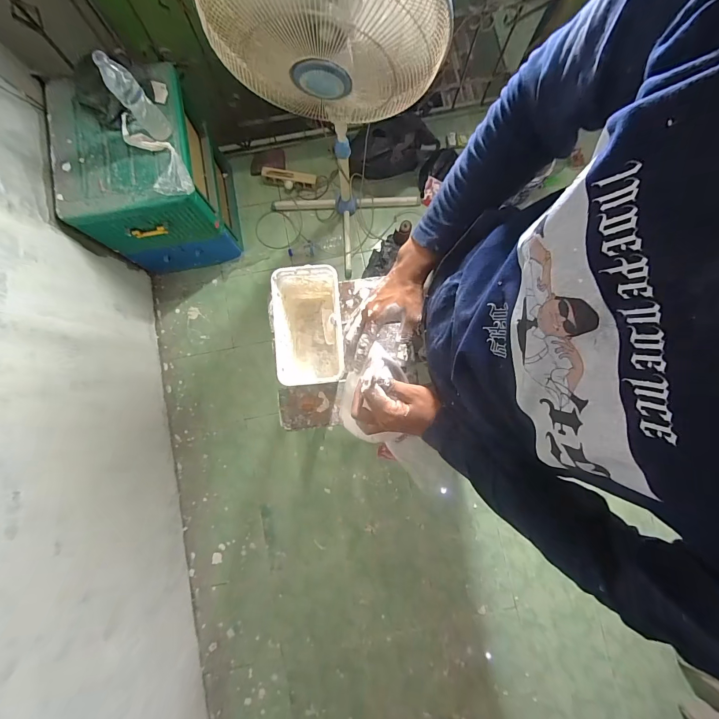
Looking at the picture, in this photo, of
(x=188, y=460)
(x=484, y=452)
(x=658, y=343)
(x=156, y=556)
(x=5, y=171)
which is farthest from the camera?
(x=188, y=460)

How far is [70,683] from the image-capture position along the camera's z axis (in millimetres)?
808

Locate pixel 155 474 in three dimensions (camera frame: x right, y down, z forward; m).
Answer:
(-0.756, 0.427, 1.262)

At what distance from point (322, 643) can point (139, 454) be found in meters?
0.991

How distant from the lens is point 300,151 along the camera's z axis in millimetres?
1443

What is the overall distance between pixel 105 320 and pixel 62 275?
18.3 centimetres

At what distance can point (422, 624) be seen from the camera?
4.268ft

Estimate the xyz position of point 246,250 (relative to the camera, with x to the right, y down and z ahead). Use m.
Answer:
(-0.474, -0.453, 1.421)

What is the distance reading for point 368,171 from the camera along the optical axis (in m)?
1.372

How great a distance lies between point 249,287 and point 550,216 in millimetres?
1313

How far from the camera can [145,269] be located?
4.409 ft

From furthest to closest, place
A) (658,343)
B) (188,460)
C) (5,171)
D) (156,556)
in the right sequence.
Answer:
(188,460), (156,556), (5,171), (658,343)

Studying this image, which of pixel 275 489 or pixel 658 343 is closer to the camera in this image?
pixel 658 343

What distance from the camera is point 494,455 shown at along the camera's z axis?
39.6 cm

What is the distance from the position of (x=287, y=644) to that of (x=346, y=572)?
34.3cm

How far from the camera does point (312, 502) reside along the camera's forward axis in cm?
136.2

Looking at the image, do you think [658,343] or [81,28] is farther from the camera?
[81,28]

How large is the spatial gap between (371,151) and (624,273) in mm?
1307

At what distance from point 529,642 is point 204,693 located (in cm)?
124.9

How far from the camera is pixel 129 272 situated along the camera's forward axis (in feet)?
4.221

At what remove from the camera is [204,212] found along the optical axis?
109.3cm

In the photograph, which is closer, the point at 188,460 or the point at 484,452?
the point at 484,452

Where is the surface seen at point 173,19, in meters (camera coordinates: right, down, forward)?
(-0.507, -0.929, 0.929)
